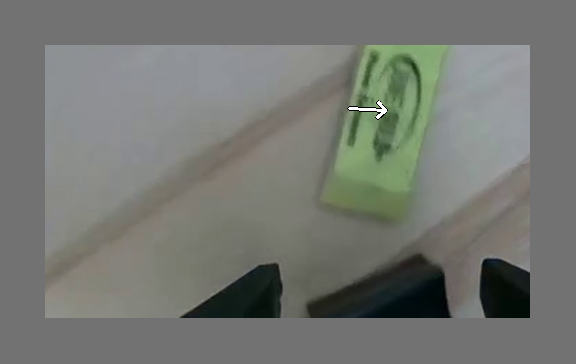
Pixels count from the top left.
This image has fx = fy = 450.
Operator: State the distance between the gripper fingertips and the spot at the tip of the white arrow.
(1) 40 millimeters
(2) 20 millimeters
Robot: (1) 40 millimeters
